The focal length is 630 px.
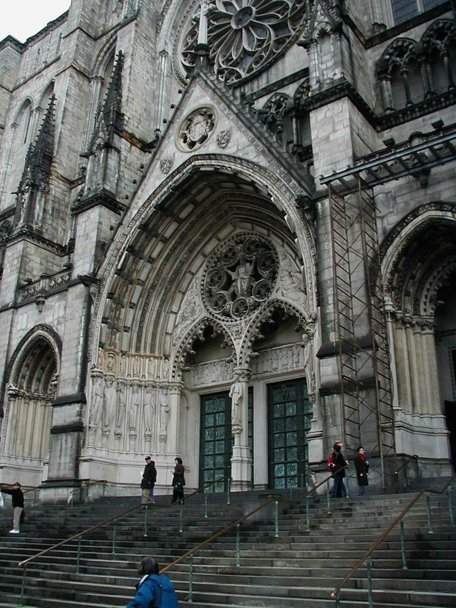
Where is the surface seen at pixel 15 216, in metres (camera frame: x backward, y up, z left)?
(-23.58, 3.25, 7.91)

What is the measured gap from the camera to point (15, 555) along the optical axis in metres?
11.6

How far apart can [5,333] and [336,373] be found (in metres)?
12.8

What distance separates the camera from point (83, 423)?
17422 millimetres

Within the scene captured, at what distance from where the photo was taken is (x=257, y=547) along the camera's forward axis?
9.38m

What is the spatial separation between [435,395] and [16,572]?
29.7 feet

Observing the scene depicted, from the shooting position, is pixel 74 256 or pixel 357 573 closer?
pixel 357 573

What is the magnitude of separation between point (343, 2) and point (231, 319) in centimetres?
927

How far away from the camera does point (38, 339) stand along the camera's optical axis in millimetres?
20453

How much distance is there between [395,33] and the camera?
58.2 feet

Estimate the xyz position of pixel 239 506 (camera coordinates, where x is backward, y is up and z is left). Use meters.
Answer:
(-11.88, -3.81, -0.22)

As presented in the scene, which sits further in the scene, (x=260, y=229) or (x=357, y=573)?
(x=260, y=229)

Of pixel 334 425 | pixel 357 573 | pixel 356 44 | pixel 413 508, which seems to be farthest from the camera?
pixel 356 44

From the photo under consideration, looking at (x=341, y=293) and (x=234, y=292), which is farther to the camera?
(x=234, y=292)

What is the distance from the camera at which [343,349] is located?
13.3 m

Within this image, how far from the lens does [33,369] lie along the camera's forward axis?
829 inches

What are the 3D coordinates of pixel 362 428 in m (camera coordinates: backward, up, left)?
(-12.65, -2.50, -2.69)

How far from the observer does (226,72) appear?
895 inches

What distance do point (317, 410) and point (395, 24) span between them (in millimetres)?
12509

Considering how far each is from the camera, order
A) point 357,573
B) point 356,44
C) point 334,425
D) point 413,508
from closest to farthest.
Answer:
1. point 357,573
2. point 413,508
3. point 334,425
4. point 356,44

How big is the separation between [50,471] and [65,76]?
18.0m

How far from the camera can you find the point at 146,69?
24359 millimetres

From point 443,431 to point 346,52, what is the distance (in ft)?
32.2
